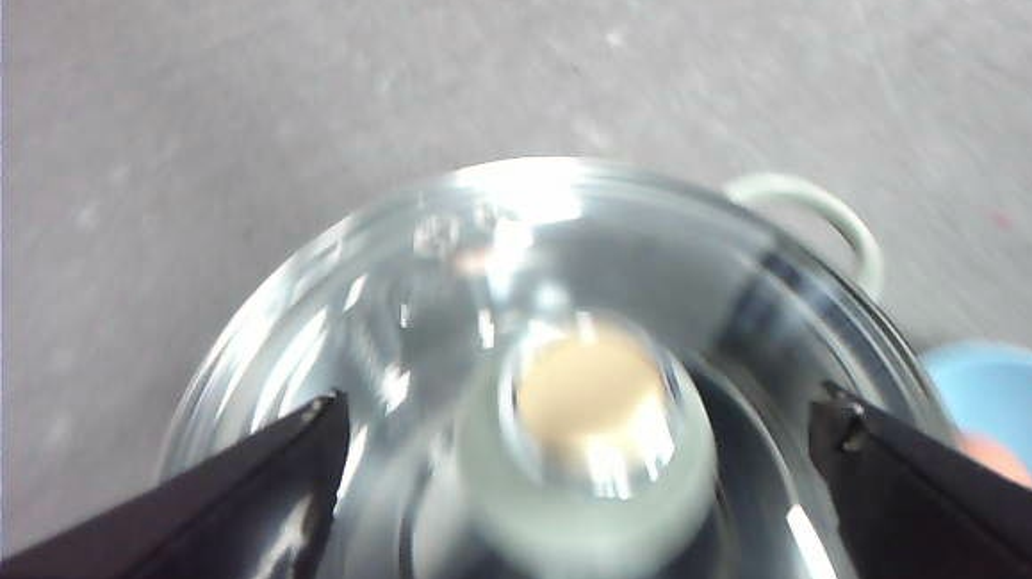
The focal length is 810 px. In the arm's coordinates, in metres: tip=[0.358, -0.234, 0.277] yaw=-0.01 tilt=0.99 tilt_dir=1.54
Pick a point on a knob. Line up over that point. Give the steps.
Knob: pixel (589, 435)
Where the gripper would land: (574, 563)
Gap right in the image: about 0.004 m
Gap up in the image: about 0.023 m
Image right, in the arm's axes = (cos(yaw), sin(yaw)) = (cos(-0.01), sin(-0.01)) = (1.000, -0.010)
Image up, in the arm's axes = (-sin(yaw), cos(yaw)) = (0.010, 1.000)
Move = gap right * image right + gap up * image up = 0.004 * (1.000, -0.010) + 0.023 * (0.010, 1.000) = (0.004, 0.023) m
Goal = tip + move = (0.358, -0.234) + (0.004, 0.023) = (0.362, -0.211) m
Distance to move = sqrt(0.004^2 + 0.023^2) = 0.023 m
Lined up already (within 0.02 m)? 0.023 >= 0.02, so no
